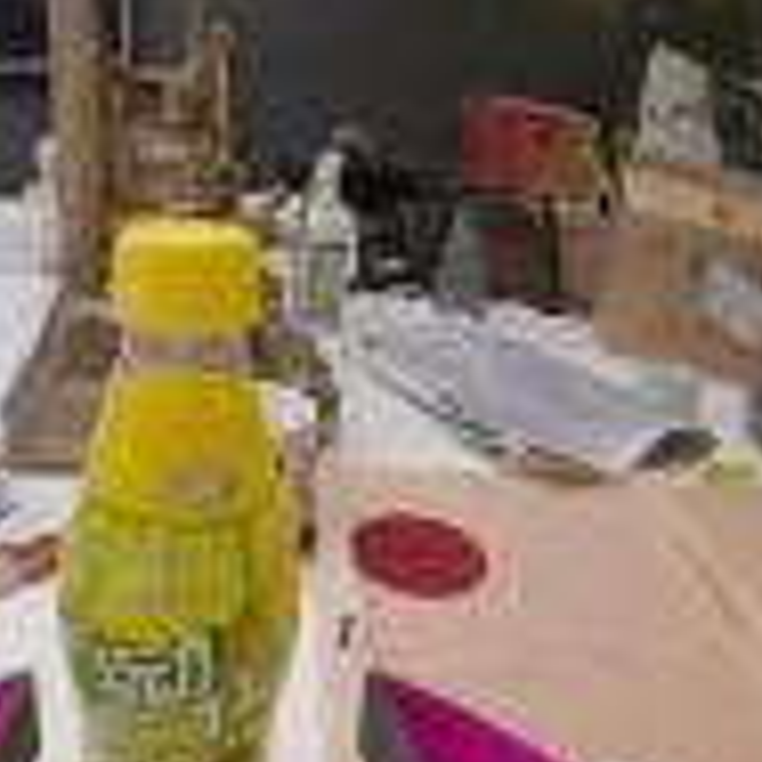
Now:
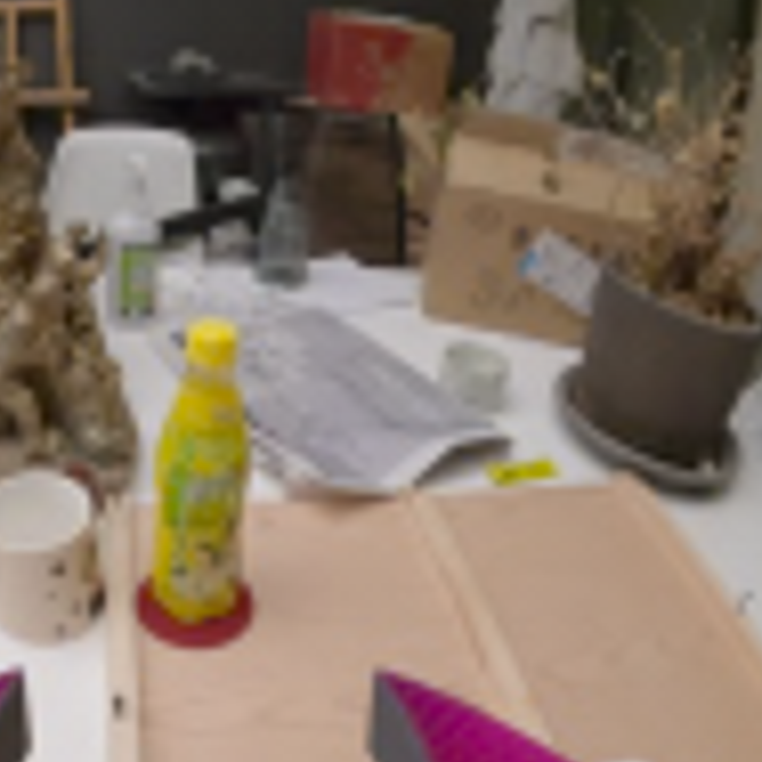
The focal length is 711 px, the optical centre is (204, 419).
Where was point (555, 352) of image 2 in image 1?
[734, 389]
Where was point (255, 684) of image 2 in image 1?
[500, 636]
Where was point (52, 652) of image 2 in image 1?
hidden
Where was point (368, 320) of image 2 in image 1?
[552, 348]
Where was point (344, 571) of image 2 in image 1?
[577, 539]
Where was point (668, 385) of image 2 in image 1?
out of view
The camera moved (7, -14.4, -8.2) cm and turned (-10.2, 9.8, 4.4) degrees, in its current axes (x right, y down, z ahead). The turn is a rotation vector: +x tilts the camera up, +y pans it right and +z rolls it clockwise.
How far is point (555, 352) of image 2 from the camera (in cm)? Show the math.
In image 1: (734, 389)
Lens distortion: too large to triangulate
Depth by eye ≈ 97.4 cm
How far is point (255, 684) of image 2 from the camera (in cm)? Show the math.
In image 1: (500, 636)
Lens distortion: too large to triangulate
Depth by eye ≈ 47.5 cm
